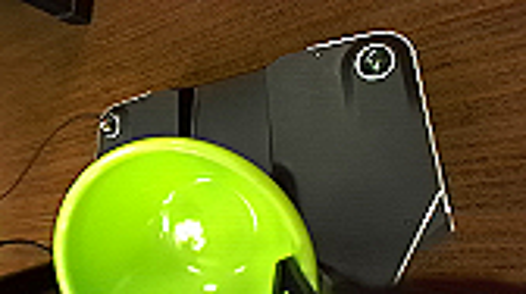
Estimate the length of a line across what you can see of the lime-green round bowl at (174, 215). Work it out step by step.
Real size ≈ 11.5 cm
Edges: (61, 215), (295, 215)
Size in the image = 295 - 61 = 234 px
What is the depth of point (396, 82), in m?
0.403
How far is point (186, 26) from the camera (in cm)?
77.3
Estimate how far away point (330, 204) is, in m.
0.413
